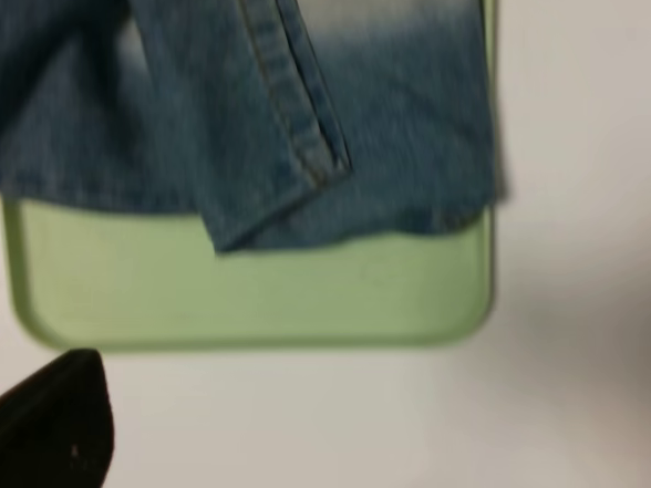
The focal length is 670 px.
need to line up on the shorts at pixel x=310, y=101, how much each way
left by 0.026 m; up by 0.004 m
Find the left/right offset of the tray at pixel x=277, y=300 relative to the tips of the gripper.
left by 0.047 m
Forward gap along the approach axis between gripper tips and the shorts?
0.222 m
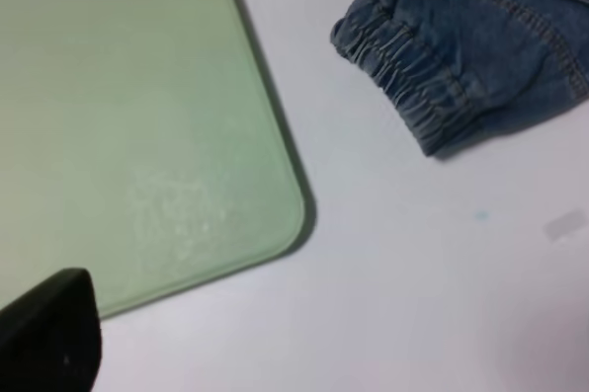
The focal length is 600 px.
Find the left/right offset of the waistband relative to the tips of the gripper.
right by 0.058 m
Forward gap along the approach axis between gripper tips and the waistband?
0.267 m
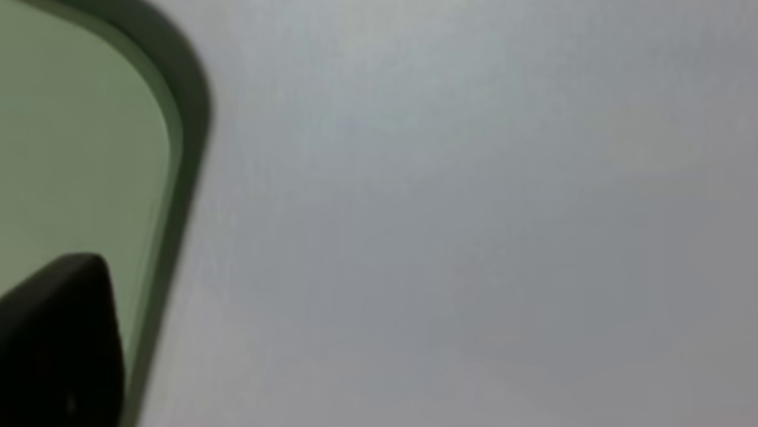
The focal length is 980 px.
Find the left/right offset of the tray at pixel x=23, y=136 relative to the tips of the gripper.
left by 0.133 m
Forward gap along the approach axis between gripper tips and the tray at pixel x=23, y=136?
0.170 m
